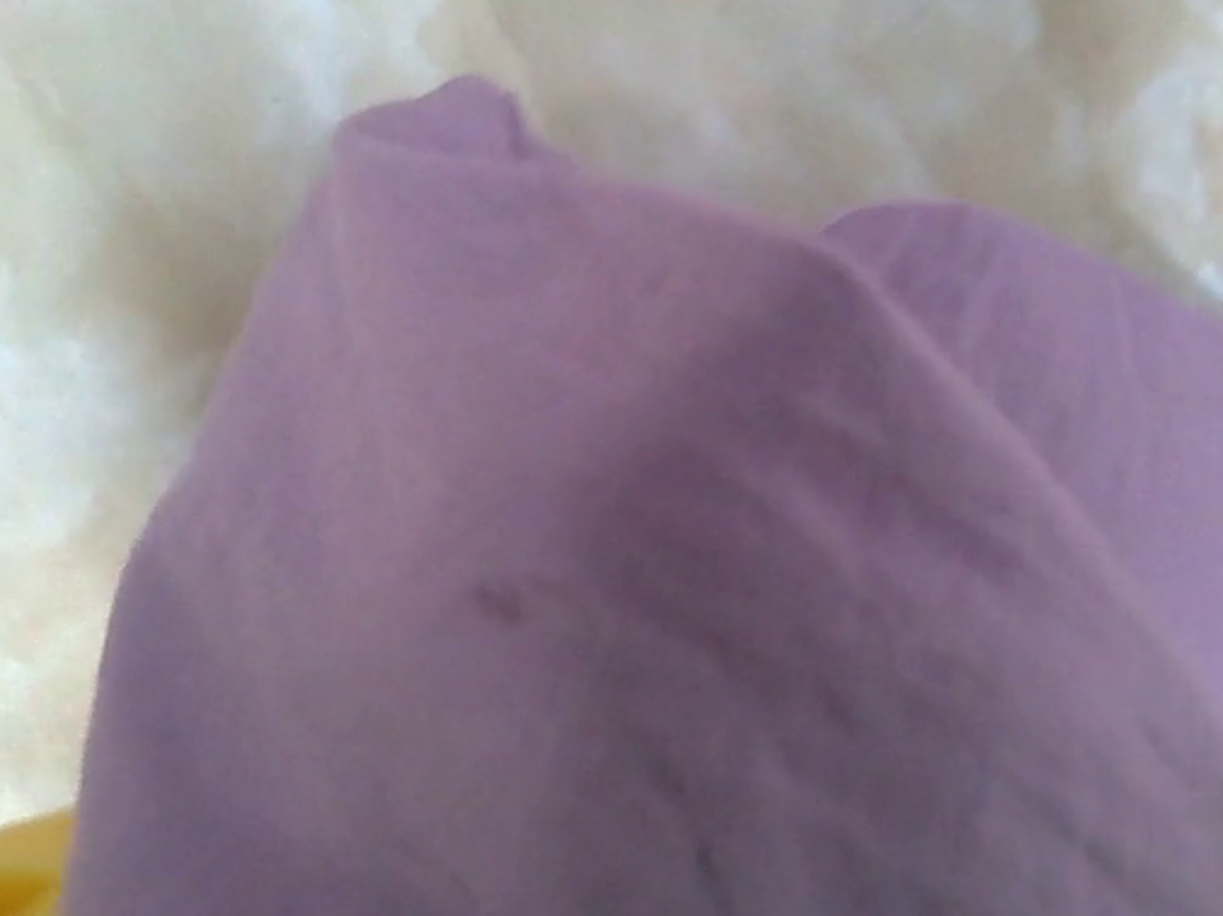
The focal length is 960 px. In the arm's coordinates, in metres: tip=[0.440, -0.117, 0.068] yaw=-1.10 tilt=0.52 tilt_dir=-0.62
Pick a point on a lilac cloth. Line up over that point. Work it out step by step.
Lilac cloth: at (679, 747)
Going straight down, the gripper lands at: (494, 645)
Offset right in the picture ≈ -0.011 m, ignoring height (the point only appears right of the landing spot because of the viewpoint)
Offset up in the picture ≈ 0.025 m, ignoring height (the point only appears below the landing spot because of the viewpoint)
Picture right, in the arm's axes = (cos(yaw), sin(yaw)) = (cos(-1.10), sin(-1.10)) = (0.454, -0.891)
Picture up, in the arm's axes = (-sin(yaw), cos(yaw)) = (0.891, 0.454)
Move = offset right · picture right + offset up · picture up = -0.011 · (0.454, -0.891) + 0.025 · (0.891, 0.454) = (0.017, 0.021) m
New position = tip + move = (0.440, -0.117) + (0.017, 0.021) = (0.457, -0.096) m
Length of the move = √(0.017² + 0.021²) = 0.027 m
Lined up before moving (within 0.02 m)? 0.027 ≥ 0.02, so no
